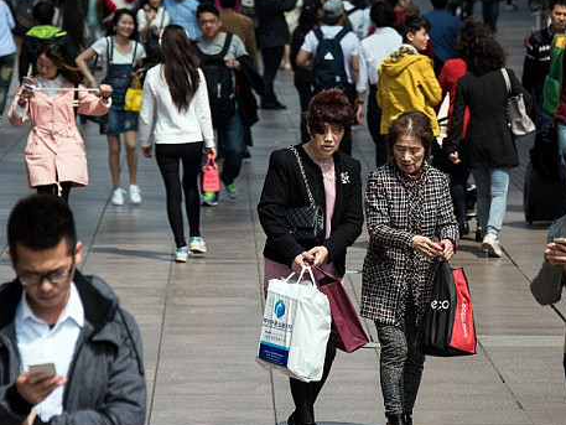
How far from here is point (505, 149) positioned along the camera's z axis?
20.5m

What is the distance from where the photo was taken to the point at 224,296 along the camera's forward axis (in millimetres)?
18247

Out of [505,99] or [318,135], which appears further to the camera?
[505,99]

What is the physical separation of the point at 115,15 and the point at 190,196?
4.83 metres

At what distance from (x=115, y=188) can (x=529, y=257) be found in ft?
17.8

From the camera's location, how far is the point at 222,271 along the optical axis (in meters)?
19.8

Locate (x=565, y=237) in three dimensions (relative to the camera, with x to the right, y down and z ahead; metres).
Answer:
(0.97, 0.09, 10.21)

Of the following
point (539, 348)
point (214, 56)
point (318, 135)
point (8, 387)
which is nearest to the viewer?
point (8, 387)

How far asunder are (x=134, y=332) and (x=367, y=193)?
542 cm

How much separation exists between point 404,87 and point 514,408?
799cm

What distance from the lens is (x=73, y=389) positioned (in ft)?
23.1

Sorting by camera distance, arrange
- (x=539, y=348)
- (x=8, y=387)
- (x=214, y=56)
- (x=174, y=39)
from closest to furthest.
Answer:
(x=8, y=387) → (x=539, y=348) → (x=174, y=39) → (x=214, y=56)

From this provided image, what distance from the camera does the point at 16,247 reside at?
6.98m

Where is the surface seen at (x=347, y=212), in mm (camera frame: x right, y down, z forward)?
(270, 0, 12444)

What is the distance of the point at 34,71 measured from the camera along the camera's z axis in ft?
88.1

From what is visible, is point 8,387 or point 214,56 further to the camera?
point 214,56

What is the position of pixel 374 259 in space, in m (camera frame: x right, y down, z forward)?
(0.38, 0.20, 12.39)

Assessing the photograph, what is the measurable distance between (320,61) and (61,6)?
13328mm

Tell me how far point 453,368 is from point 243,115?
10.9 metres

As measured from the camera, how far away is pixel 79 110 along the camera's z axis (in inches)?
781

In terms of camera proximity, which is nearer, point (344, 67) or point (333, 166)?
point (333, 166)

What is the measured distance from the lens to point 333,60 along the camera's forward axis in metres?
26.7

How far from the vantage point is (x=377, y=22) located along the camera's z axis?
86.1 ft
